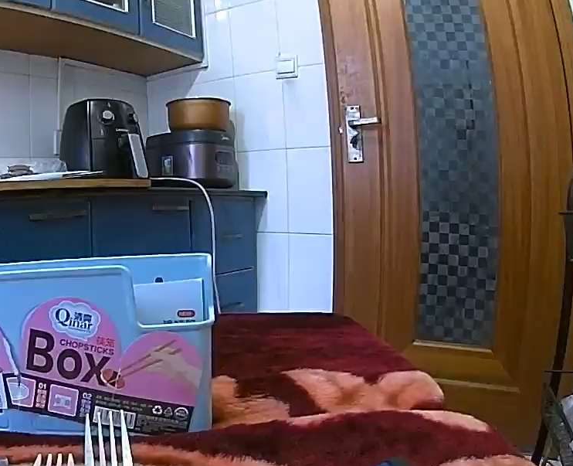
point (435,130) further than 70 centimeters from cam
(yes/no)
yes
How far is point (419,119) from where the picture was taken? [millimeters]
1410 millimeters
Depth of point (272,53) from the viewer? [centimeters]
166.1 centimeters
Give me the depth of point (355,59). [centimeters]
144.7 centimeters
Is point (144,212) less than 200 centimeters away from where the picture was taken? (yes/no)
yes
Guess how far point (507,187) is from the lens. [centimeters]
133.4 centimeters
